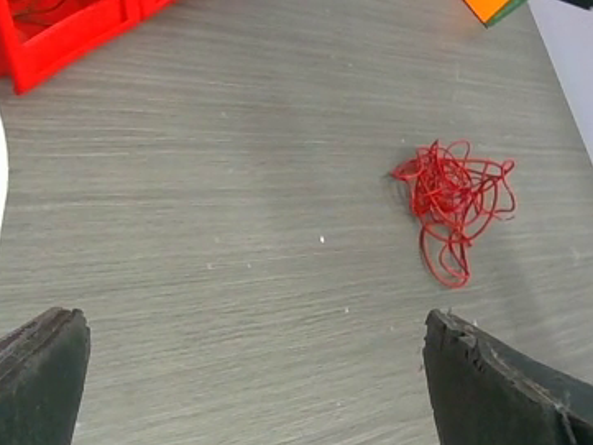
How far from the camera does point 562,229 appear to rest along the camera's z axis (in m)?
0.77

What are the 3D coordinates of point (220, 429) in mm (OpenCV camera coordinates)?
(-50, 137, 419)

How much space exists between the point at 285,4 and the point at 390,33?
142mm

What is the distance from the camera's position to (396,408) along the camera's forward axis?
51.6 centimetres

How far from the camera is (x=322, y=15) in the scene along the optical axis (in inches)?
25.75

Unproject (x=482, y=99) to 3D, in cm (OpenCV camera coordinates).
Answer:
(21.9, -14.5, 77.6)

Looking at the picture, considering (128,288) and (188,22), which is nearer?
(128,288)

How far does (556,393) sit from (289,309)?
39.9 centimetres

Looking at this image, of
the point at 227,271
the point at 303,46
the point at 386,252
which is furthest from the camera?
the point at 303,46

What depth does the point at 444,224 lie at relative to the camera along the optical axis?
638mm

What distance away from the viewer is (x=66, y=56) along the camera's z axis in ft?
1.37

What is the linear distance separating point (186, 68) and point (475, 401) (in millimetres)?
451

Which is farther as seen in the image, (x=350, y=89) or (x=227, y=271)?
(x=350, y=89)

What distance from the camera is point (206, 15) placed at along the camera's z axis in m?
0.56

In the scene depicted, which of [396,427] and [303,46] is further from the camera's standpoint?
[303,46]

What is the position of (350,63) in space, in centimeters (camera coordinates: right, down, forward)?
(5.3, -15.8, 65.0)

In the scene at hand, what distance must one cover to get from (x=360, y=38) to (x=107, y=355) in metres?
0.43

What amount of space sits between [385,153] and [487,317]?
18.7 centimetres

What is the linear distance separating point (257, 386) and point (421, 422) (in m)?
0.16

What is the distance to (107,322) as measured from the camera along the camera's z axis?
0.40m

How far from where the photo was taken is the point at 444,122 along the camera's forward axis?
2.332 ft

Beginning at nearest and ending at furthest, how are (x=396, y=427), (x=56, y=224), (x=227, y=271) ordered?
(x=56, y=224) → (x=227, y=271) → (x=396, y=427)

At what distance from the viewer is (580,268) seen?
30.13 inches
